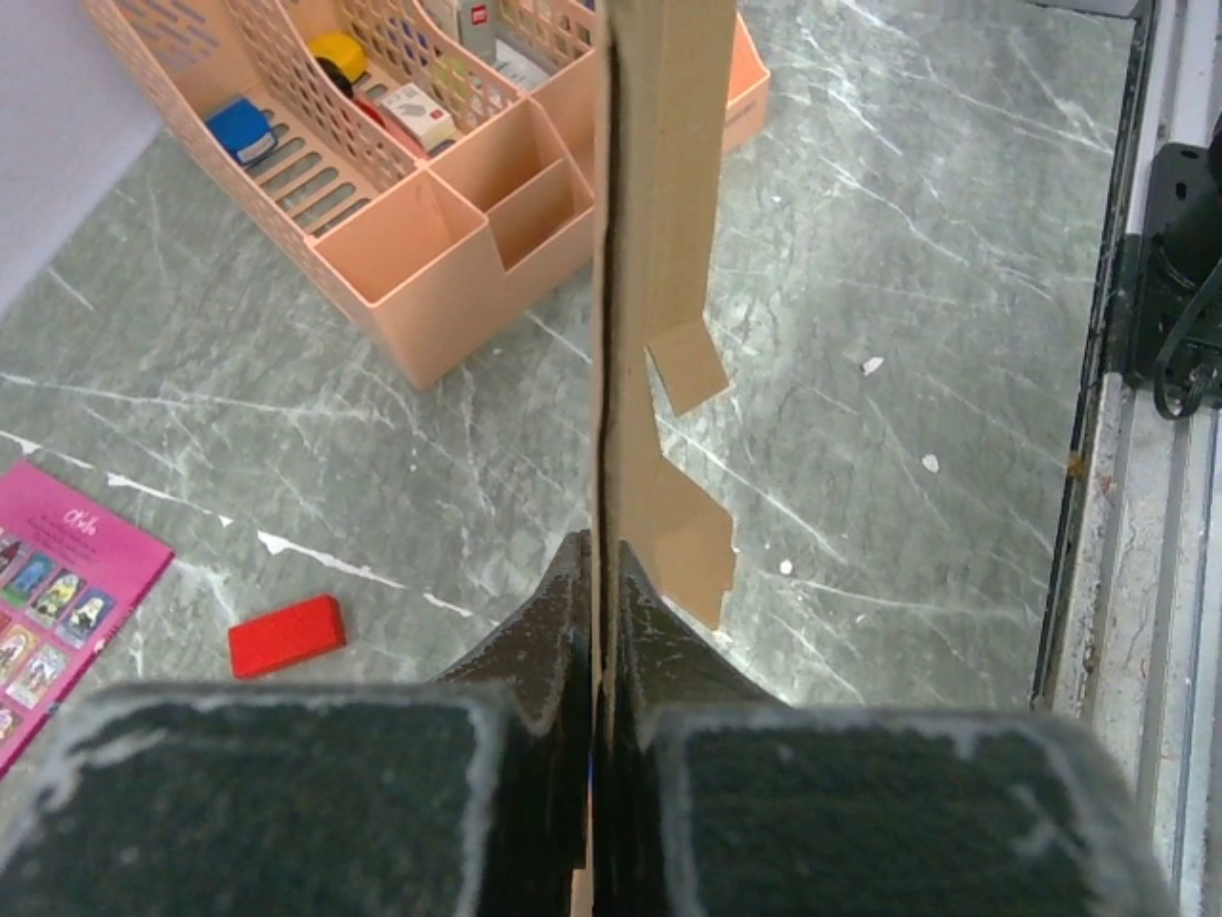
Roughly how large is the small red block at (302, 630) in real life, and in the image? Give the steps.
Actual span ≈ 6.1 cm
Edge pixels: (232, 656), (341, 617)
Span in pixels = √((341 − 232)² + (656 − 617)²) = 116 px
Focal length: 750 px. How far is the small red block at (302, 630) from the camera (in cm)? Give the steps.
Depth = focal length × actual span ÷ span in pixels = 750 × 6.1 ÷ 116 = 39.4 cm
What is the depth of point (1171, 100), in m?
0.532
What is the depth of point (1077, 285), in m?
0.473
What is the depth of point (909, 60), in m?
0.571
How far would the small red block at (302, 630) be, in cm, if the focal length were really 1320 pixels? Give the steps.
Depth = focal length × actual span ÷ span in pixels = 1320 × 6.1 ÷ 116 = 69.4 cm
